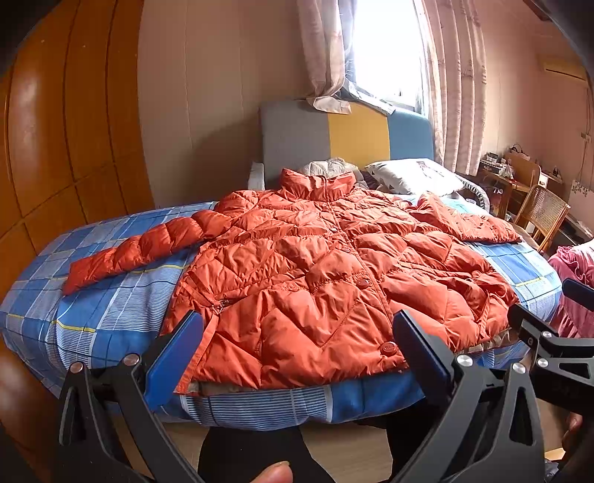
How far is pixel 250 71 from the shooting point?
115.3 cm

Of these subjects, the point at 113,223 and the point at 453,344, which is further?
the point at 113,223

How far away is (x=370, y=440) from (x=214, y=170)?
171.7 cm

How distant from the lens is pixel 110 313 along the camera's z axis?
0.900 feet

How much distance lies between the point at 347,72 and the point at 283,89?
444 mm

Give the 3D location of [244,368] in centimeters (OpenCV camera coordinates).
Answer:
(-4.9, 11.4, 19.5)

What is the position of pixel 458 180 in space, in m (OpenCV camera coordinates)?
(0.894, -0.378, 0.992)

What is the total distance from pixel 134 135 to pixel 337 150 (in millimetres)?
1388

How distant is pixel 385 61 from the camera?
3.700ft

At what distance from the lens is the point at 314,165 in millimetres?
1038

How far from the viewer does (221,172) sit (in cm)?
150.9

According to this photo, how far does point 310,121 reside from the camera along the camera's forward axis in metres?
1.13

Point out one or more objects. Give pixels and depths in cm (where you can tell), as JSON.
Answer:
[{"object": "blue checked sheet", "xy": [104, 308], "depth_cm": 28.3}, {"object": "pillow", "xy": [416, 177], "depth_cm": 92.5}, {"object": "wooden wardrobe", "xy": [56, 130]}]

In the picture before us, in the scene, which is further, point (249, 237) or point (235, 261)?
point (249, 237)

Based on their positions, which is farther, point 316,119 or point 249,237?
point 316,119

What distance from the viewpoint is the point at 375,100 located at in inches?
45.46

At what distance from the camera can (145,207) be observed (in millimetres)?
1426

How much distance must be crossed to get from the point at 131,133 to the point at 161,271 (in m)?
1.44
